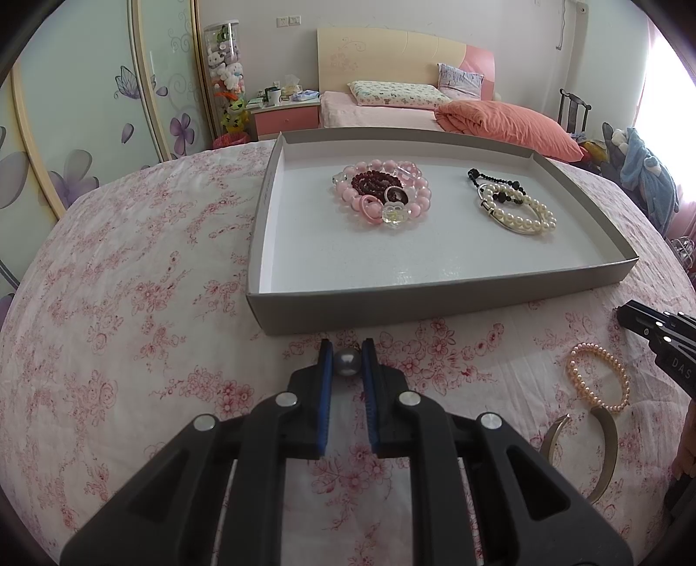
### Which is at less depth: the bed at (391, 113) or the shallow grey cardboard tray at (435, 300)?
The shallow grey cardboard tray

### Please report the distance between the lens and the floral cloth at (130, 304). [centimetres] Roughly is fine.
14cm

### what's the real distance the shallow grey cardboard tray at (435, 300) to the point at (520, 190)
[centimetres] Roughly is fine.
21cm

